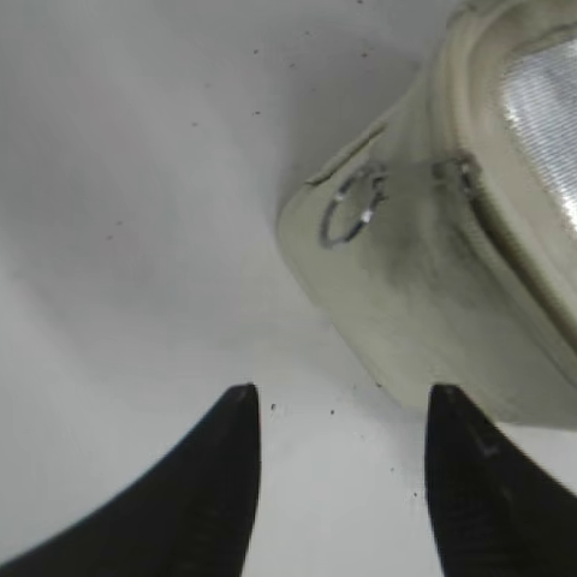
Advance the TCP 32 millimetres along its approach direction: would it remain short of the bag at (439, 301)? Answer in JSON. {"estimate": true}
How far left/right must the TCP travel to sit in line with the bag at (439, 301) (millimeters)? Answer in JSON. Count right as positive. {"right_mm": 31}
